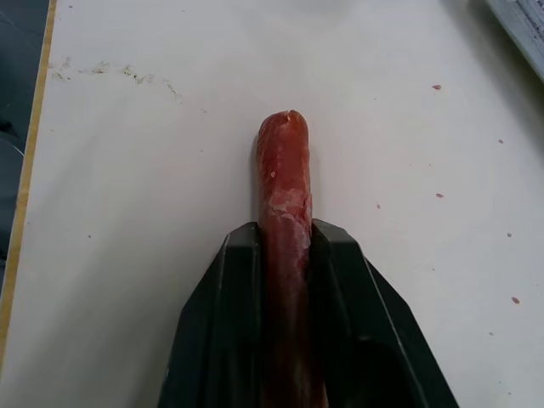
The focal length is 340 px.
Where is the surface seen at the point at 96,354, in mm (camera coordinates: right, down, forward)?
(-44, 39, 86)

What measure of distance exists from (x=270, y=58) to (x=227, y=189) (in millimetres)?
67

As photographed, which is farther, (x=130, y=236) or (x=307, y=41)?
(x=307, y=41)

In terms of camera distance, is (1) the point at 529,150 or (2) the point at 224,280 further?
(1) the point at 529,150

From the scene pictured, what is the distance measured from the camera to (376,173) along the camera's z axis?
12.2 cm

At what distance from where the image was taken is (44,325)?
0.283 ft

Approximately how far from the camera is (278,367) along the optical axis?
7.2cm

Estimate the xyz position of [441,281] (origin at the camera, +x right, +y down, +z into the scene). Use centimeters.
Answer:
(5.5, 2.5, 10.6)

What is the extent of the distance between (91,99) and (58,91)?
11 millimetres

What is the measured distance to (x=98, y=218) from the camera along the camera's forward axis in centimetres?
10.2

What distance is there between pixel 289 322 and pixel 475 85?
138 mm

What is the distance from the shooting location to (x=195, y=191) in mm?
113

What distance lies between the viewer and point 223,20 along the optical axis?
15.3cm

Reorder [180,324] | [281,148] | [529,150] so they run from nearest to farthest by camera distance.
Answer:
[180,324] → [281,148] → [529,150]

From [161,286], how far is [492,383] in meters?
0.10

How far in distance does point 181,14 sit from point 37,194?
0.10 meters

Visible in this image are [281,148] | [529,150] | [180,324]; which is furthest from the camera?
[529,150]

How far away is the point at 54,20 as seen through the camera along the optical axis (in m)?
0.14

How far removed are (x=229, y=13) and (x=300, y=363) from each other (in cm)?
15.2

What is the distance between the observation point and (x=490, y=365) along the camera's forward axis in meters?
0.10

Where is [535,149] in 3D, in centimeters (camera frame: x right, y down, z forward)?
(10.7, -2.2, 13.2)

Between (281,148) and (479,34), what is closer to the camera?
(281,148)

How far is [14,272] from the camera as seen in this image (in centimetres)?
9.4
